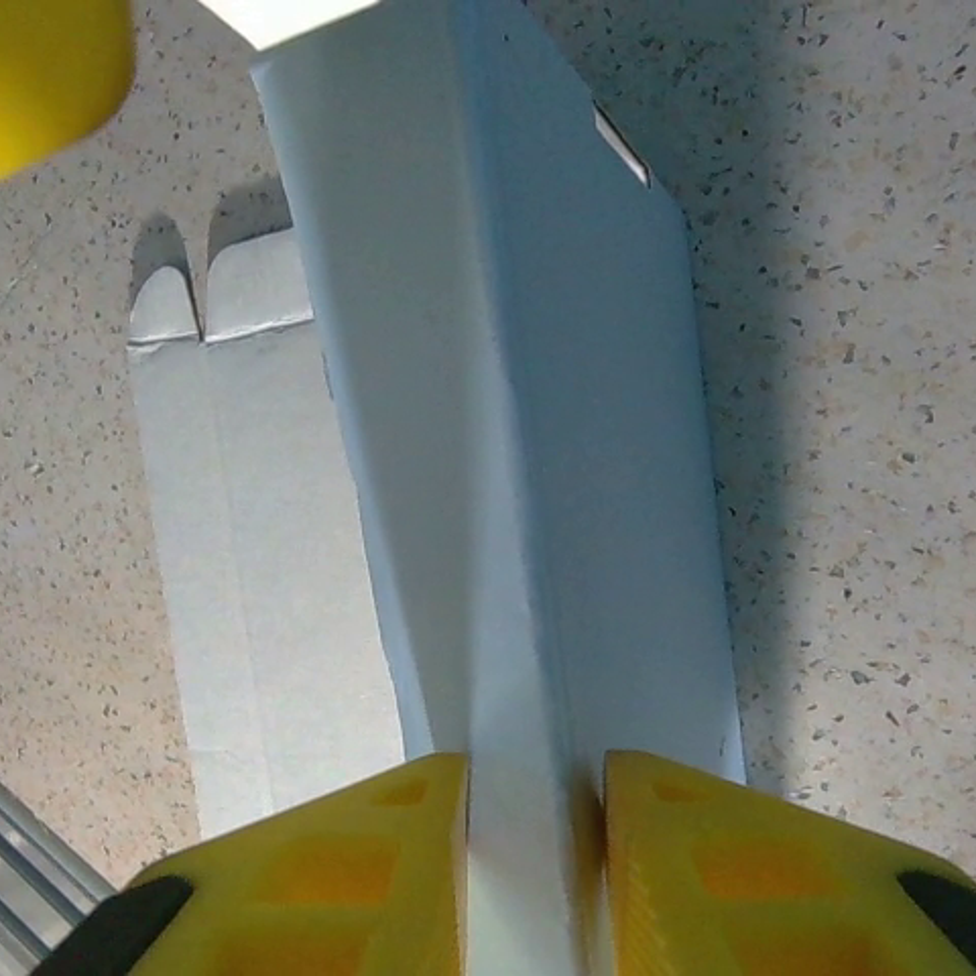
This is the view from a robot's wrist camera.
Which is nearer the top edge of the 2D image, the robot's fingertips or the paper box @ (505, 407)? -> The paper box @ (505, 407).
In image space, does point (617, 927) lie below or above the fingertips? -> Below.
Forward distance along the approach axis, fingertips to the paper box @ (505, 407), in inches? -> About 0.4 in.
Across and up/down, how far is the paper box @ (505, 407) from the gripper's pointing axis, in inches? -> 0.1 in left, 1.7 in up.
